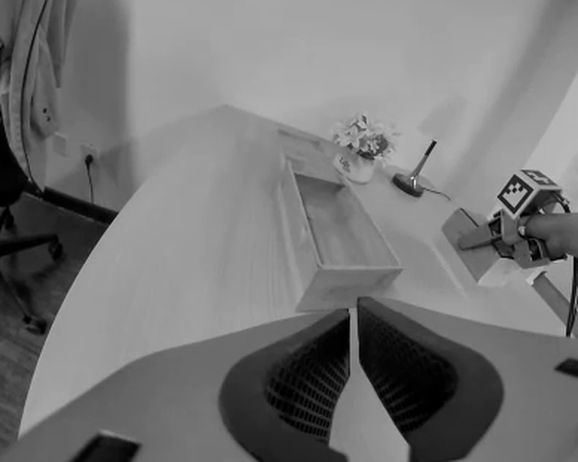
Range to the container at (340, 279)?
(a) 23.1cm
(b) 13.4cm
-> a
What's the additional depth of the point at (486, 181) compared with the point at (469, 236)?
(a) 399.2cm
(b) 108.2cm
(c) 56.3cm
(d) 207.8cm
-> c
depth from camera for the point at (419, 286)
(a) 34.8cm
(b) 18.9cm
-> a
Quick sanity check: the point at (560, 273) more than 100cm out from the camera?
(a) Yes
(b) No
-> a
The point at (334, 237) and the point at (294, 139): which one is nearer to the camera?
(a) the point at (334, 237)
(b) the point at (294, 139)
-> a
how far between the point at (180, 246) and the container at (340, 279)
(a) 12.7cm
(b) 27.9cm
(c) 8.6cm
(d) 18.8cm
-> d
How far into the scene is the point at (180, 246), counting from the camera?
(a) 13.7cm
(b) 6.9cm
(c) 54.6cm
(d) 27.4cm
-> d
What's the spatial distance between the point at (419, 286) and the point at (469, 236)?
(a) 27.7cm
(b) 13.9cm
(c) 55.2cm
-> b
